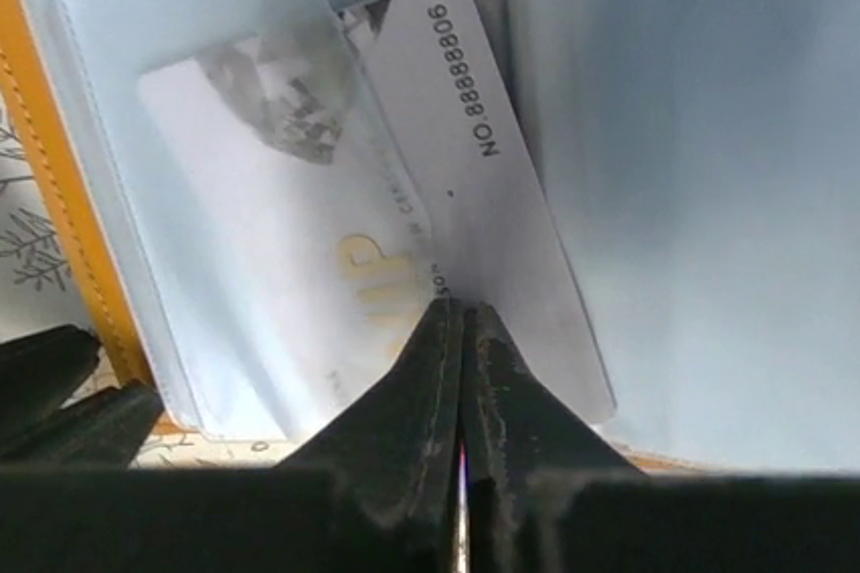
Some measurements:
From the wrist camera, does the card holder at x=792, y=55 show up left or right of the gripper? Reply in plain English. For alignment with the card holder at x=792, y=55, the direction of travel is right.
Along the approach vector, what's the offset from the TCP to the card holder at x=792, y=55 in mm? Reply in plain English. Along the tool axis, the card holder at x=792, y=55 sits beyond the tool tip by 8 mm.
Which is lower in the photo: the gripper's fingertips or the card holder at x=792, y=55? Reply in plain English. In the photo, the gripper's fingertips appear lower than the card holder at x=792, y=55.
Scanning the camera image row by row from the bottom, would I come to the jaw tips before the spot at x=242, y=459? No.
